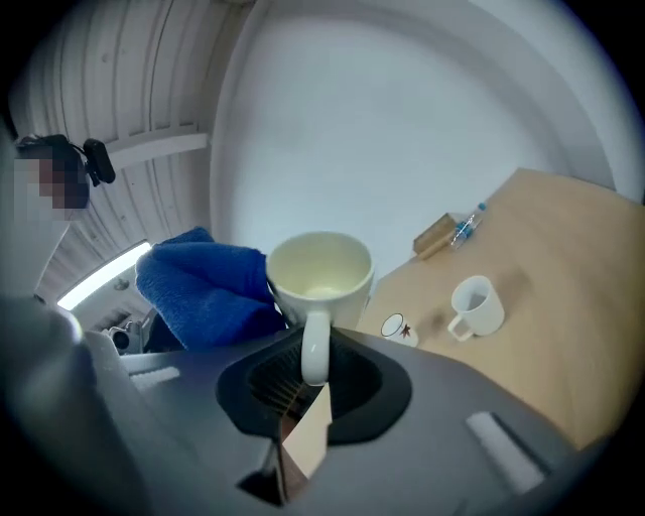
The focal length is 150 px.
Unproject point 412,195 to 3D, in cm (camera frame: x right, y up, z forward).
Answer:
(45.3, 29.1, 65.8)

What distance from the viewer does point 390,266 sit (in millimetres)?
905

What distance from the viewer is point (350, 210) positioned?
87.8 centimetres

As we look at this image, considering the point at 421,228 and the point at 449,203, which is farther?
the point at 421,228

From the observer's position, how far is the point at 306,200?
1.000 m

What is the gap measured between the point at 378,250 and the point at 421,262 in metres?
0.279

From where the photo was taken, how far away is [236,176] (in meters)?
1.257

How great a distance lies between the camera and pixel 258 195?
122.2 cm

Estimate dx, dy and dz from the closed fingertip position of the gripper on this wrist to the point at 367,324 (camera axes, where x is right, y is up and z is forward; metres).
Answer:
(0.225, -0.280, 0.556)

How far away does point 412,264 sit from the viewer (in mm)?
742

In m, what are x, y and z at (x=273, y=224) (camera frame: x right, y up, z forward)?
(-0.422, 0.261, 1.299)

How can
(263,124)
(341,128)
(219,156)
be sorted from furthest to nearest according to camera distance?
(219,156) > (263,124) > (341,128)

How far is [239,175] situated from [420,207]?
1.468 metres

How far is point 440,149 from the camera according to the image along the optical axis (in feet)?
1.602

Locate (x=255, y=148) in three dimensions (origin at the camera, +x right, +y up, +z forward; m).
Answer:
(-0.513, 0.821, 0.993)

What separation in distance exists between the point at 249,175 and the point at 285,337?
143.5cm

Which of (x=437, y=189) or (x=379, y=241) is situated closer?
(x=437, y=189)

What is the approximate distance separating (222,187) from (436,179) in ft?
6.290

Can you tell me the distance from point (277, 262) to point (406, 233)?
819 mm

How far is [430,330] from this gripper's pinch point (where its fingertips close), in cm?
42.5

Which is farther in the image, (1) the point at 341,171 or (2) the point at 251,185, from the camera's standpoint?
(2) the point at 251,185

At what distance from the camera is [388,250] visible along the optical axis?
865 millimetres

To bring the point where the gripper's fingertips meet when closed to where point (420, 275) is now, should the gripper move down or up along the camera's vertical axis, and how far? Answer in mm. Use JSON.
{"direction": "down", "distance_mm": 44}

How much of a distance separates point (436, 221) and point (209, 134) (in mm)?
1915

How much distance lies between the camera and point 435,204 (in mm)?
614

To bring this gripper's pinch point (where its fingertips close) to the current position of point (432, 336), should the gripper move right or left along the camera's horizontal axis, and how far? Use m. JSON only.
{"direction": "right", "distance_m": 0.305}

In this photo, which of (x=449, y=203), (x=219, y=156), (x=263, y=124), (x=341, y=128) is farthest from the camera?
(x=219, y=156)
